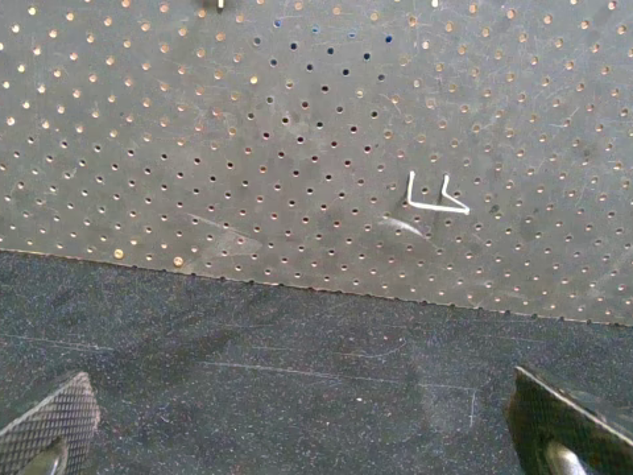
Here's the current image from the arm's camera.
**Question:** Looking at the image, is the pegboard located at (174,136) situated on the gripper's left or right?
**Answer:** left

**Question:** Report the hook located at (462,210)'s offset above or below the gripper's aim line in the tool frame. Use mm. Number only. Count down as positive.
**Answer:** 57

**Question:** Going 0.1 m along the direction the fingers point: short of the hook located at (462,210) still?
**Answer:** yep

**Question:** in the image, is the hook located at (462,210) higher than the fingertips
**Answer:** yep

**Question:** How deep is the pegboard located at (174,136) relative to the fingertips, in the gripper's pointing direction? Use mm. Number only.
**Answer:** 248

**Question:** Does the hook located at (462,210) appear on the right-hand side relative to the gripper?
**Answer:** yep

